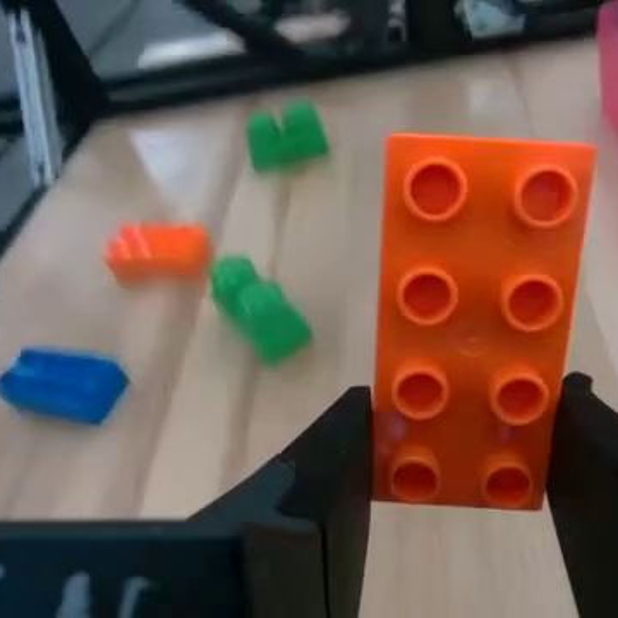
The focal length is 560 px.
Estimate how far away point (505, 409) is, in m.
0.09
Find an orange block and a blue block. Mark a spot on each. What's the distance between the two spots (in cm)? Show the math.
Orange block: pixel (484, 196), depth ≈ 8.4 cm
Blue block: pixel (60, 383), depth ≈ 29.2 cm
Difference across the image ≈ 19.8 cm
Depth difference = 29.2 - 8.4 = 20.8 cm
Total distance = sqrt(difference across the image^2 + depth difference^2) = sqrt(19.8^2 + 20.8^2) = 28.7 cm
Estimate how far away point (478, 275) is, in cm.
8.7
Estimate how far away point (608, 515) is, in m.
0.07
